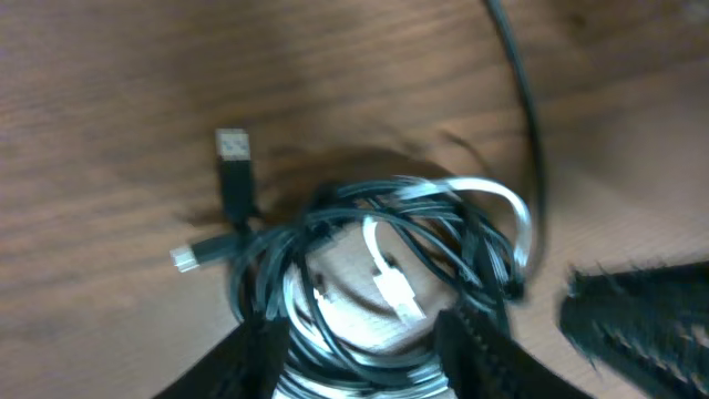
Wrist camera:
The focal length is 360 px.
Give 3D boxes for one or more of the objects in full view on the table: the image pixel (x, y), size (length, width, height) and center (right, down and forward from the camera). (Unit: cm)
1. white cable: [523, 242], [8.8, 3.5, 1.6], [6.4, 0.4, 18.6] cm

